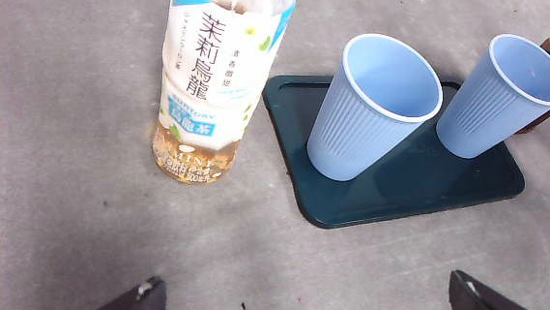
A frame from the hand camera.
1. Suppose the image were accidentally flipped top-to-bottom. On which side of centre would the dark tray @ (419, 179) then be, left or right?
right
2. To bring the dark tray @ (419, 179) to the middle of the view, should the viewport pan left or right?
right
